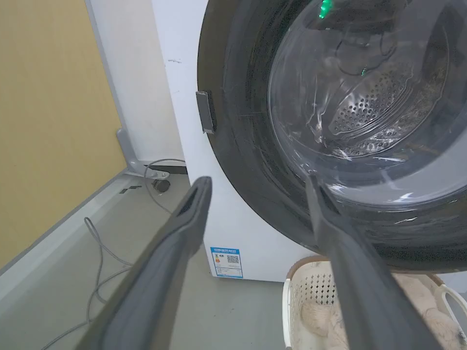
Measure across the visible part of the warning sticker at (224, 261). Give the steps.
Physical span ≈ 6.8 cm
Opposite edges: (213, 261), (241, 263)
Span in pixels = √((241 − 213)² + (263 − 261)²) = 28 px
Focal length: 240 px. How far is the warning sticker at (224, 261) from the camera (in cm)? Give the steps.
Depth = focal length × physical span ÷ span in pixels = 240 × 6.8 ÷ 28 = 58.3 cm
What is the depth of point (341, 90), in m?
0.389
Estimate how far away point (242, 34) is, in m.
0.302
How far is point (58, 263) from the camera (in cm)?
72.6
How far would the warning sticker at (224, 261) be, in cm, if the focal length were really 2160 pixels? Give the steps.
Depth = focal length × physical span ÷ span in pixels = 2160 × 6.8 ÷ 28 = 524.6 cm
